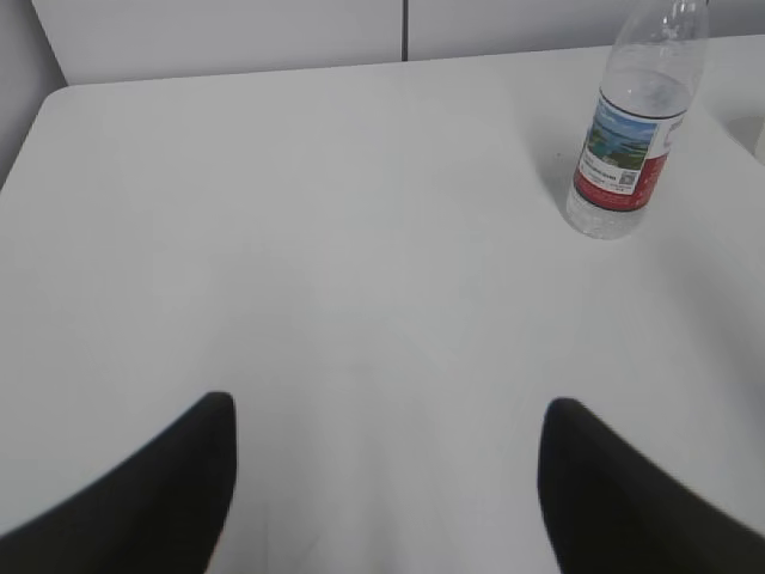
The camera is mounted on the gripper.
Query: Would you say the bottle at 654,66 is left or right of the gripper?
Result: right
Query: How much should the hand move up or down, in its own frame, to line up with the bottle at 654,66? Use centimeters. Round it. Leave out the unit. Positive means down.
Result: -6
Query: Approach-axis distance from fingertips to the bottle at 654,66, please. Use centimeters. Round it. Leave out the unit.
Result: 32
